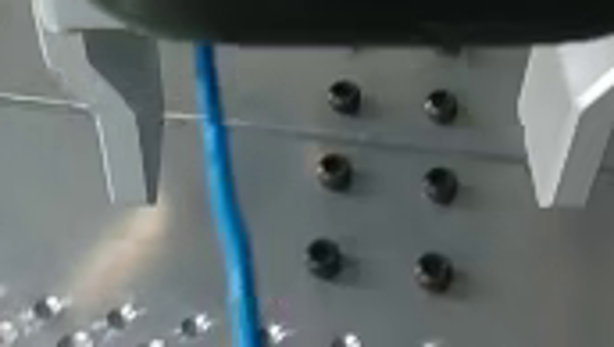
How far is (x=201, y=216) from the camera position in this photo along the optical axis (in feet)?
1.01

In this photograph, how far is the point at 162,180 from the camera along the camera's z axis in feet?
1.03

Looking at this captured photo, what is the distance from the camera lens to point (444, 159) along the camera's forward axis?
32.2 centimetres

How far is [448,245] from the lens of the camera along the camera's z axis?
30.5 cm

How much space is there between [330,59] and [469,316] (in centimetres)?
9.9

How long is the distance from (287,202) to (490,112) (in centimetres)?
7.1

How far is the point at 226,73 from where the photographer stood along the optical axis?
0.34 metres

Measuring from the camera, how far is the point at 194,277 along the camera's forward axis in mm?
296

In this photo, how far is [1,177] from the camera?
1.034 ft

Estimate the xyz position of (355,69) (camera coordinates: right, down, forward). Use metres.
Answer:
(0.015, -0.033, 0.343)

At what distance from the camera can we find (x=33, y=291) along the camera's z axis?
0.29 meters

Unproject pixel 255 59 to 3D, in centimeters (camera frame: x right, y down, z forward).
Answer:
(-1.7, -3.7, 34.5)

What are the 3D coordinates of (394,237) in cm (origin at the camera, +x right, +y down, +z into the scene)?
(2.4, 1.8, 30.5)

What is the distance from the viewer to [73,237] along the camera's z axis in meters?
0.30
